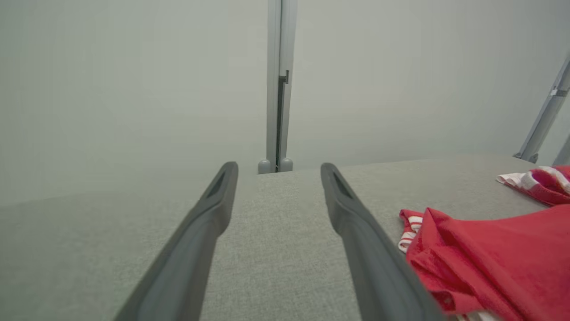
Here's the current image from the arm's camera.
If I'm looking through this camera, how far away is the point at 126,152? 22.9 inches.
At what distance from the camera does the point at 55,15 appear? 16.8 inches.
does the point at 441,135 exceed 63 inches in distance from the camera No.
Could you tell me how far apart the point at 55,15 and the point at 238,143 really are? 19.2 inches.
